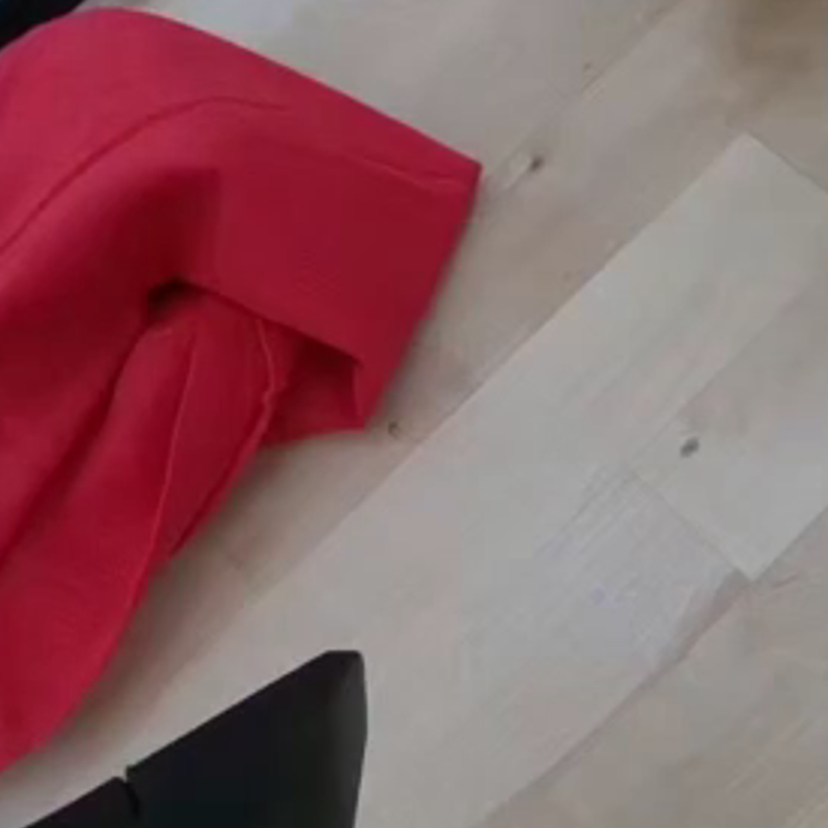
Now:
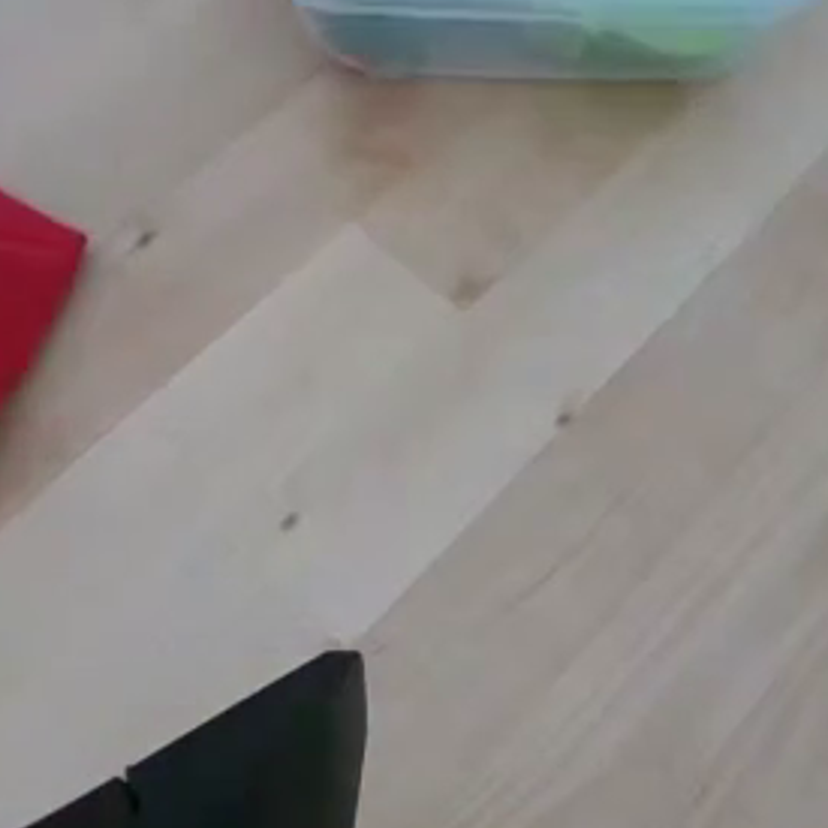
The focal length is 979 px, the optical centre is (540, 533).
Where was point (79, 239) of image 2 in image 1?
[475, 168]
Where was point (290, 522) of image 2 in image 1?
[691, 448]
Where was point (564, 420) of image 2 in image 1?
out of view
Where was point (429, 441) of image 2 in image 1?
out of view
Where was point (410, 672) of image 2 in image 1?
[816, 609]
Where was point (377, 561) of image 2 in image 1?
[782, 489]
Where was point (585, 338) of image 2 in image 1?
out of view
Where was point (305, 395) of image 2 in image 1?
[701, 317]
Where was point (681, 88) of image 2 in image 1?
out of view
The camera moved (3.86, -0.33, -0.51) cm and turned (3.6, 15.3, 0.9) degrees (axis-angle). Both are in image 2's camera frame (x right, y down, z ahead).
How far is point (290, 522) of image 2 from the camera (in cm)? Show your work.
Match in image 1: (691, 448)
Lens distortion: small
With the camera's turn undone = (691, 448) rotated by (-3.6, -15.3, -0.9) degrees = (427, 510)
Disparity in x = 427 - 290 = 137 px
Pixels from centre = 427 - 540 = -113 px
Depth = (focal length * move right - pixels from centre * move ahead) / disparity = (979 * 3.86 - (-113) * (-0.51)) / 137 = (3778.94 - 57.63) / 137 = 3721.31 / 137 = 27.2 cm
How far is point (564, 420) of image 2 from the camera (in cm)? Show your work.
Match in image 1: out of view, so can't triangulate
Depth ~ 29.1 cm
